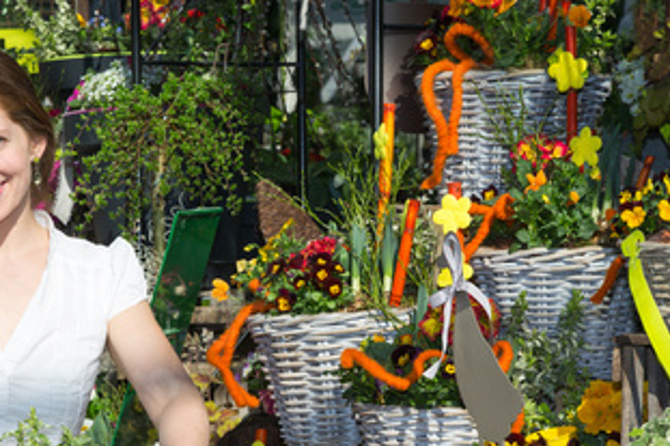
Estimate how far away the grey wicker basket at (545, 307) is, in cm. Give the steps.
Edge pixels: (475, 282), (627, 282)
Actual size ≈ 30.6 cm
Apparent size = 627 - 475 = 152 px
Focal length ≈ 1300 px
Distance from the camera = focal length * actual size / apparent size = 1300 * 30.6 / 152 = 261.7 cm
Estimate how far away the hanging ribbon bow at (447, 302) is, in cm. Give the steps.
Edge pixels: (446, 233), (436, 374)
Actual size ≈ 23.6 cm
Apparent size = sqrt((446 - 436)^2 + (374 - 233)^2) = 141 px
Distance from the camera = focal length * actual size / apparent size = 1300 * 23.6 / 141 = 217.6 cm
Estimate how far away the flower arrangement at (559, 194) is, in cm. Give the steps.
Edge pixels: (552, 139), (552, 248)
Actual size ≈ 21.8 cm
Apparent size = 248 - 139 = 109 px
Distance from the camera = focal length * actual size / apparent size = 1300 * 21.8 / 109 = 260.0 cm
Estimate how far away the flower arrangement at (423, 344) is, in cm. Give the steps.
Edge pixels: (341, 354), (513, 354)
Actual size ≈ 34.0 cm
Apparent size = 513 - 341 = 172 px
Distance from the camera = focal length * actual size / apparent size = 1300 * 34.0 / 172 = 257.0 cm
